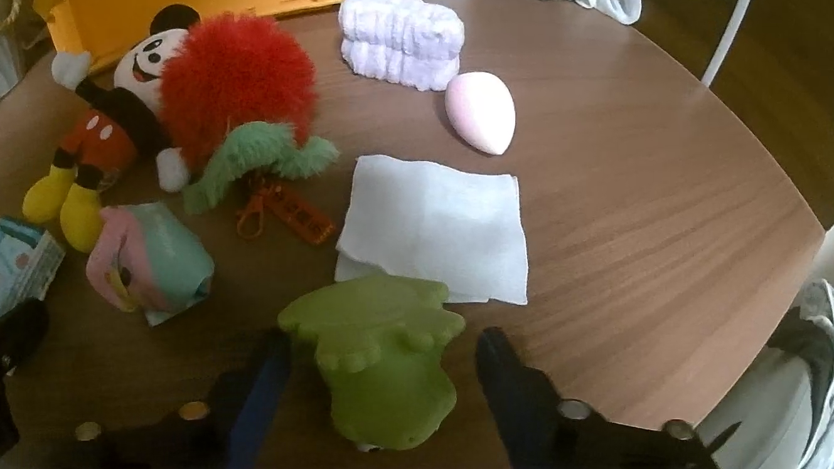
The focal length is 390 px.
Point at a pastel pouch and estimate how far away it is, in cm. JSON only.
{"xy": [150, 264], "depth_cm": 10.9}
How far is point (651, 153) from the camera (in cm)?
22.8
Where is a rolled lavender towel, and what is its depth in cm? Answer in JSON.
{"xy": [401, 42], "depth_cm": 21.6}
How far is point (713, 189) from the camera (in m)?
0.215
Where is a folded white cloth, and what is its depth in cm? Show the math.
Pixel: (433, 233)
Edges: (345, 216), (526, 246)
Size in pixels = √((526 - 345)² + (246 - 216)²) = 183 px
Real size ≈ 8.1 cm
Depth = focal length · real size / size in pixels = 390 · 8.1 / 183 = 17.3 cm
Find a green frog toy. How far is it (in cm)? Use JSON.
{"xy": [383, 358], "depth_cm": 10.1}
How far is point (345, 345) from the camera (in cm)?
10.0
